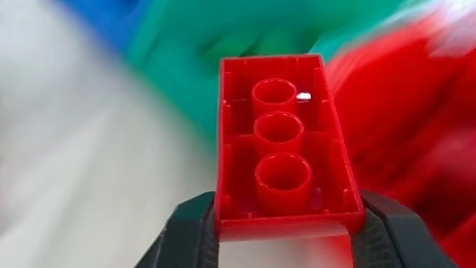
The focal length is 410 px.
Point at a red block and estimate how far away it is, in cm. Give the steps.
Pixel: (285, 182)
Edge pixels: (219, 149), (343, 142)
Span in pixels = √((343 − 219)² + (149 − 142)²) = 124 px
True span ≈ 2.9 cm
Depth = focal length × true span / span in pixels = 410 × 2.9 / 124 = 9.6 cm
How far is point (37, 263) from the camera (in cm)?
18.7
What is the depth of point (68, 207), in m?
0.211
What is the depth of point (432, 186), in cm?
17.4
